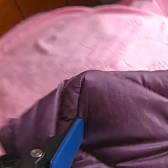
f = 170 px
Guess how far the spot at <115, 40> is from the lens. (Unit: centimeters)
42.2 cm

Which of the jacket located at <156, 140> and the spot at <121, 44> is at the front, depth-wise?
the jacket located at <156, 140>

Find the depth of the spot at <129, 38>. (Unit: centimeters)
40.4 cm

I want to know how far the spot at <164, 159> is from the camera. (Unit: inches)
3.6 in

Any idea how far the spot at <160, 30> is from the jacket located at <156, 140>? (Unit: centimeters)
35.3 cm

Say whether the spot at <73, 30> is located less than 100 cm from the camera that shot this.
yes

